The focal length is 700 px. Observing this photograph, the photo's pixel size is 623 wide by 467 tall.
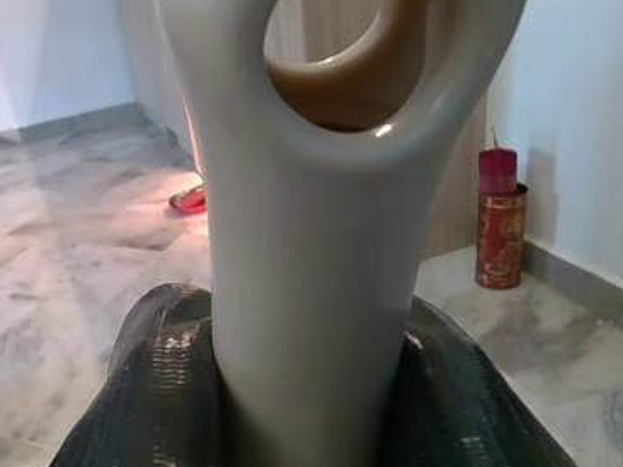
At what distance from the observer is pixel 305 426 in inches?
2.80

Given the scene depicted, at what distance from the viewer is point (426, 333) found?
0.259ft

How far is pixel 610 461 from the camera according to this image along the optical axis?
1.115 m

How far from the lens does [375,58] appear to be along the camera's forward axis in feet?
0.227

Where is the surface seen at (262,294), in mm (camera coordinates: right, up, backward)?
(-5, -6, -64)

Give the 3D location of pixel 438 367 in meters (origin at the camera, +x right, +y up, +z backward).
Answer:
(0.013, -0.014, -0.074)

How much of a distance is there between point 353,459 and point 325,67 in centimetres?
4.2

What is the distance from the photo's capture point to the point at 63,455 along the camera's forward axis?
6.4 centimetres

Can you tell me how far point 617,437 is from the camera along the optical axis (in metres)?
1.160

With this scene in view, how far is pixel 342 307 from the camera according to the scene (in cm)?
6.5

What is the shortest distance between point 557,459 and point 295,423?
25 mm

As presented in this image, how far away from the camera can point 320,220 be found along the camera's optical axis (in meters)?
0.061

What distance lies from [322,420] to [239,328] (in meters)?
0.013

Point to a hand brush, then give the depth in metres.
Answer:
[322,290], 0.063 metres
